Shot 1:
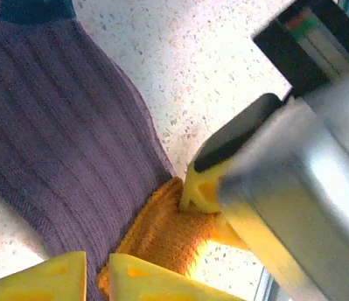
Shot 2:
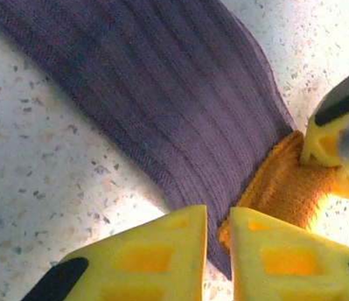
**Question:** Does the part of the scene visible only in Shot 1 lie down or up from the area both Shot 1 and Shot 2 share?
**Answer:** up

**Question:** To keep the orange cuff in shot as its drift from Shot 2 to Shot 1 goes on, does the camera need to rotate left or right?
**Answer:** left

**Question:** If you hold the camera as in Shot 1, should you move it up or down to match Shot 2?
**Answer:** down

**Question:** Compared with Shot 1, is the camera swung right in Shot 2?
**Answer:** no

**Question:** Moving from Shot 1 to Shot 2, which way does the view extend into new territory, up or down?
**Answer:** down

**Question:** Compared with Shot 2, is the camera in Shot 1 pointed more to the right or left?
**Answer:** right

